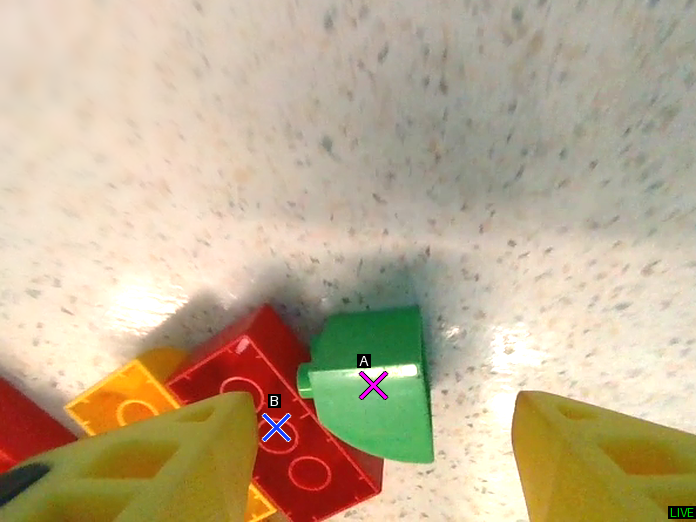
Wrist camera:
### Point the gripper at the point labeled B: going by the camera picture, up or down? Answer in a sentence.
Seen from the hand camera, aiming at the point labeled B calls for a shift down.

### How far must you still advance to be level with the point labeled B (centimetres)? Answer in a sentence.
Measured along the approach axis, the fingertips are short of the point labeled B by 2.8 cm.

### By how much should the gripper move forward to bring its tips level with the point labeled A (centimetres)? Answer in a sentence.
The forward offset of the point labeled A from the gripper's fingertips along the approach axis is 2.0 cm.

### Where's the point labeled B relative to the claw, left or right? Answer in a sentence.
Relative to the end effector, the point labeled B falls on the left.

